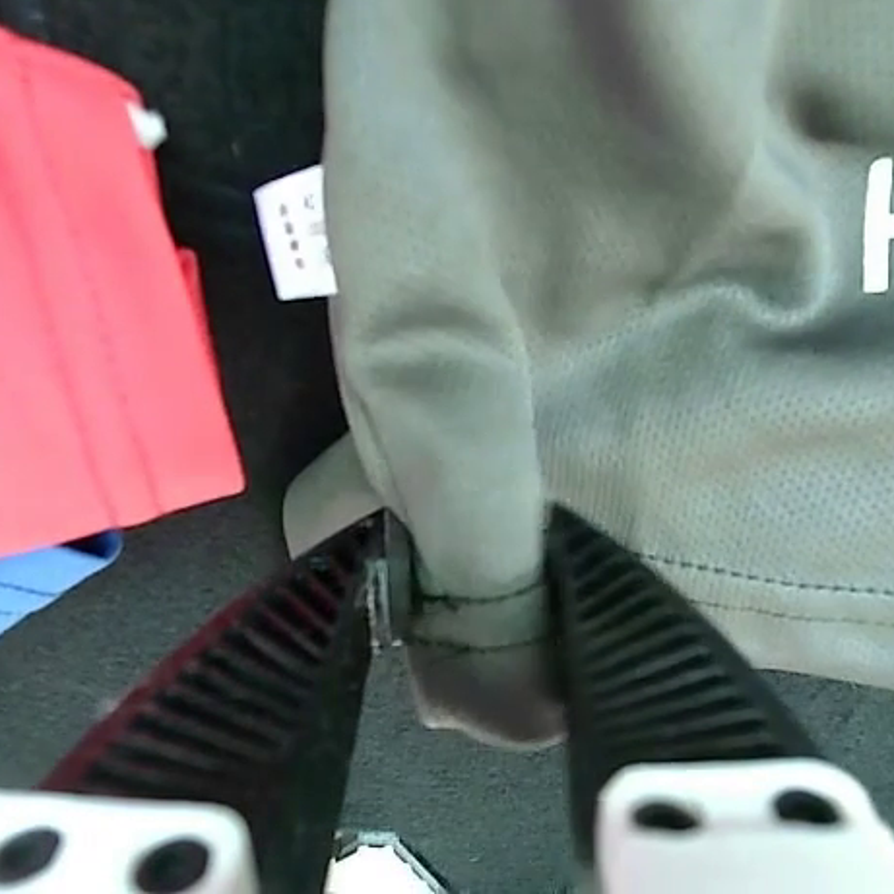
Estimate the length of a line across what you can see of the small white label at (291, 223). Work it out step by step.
Physical size: about 1.8 cm
Opposite edges: (287, 176), (300, 299)
Apparent size = sqrt((300 - 287)^2 + (299 - 176)^2) = 124 px
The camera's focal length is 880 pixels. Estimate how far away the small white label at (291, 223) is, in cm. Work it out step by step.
Depth = focal length * physical size / apparent size = 880 * 1.8 / 124 = 12.8 cm
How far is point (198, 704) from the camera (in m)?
0.090
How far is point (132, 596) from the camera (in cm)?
17.8
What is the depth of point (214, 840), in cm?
7.2
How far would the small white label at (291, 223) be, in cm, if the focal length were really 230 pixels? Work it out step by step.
Depth = focal length * physical size / apparent size = 230 * 1.8 / 124 = 3.3 cm
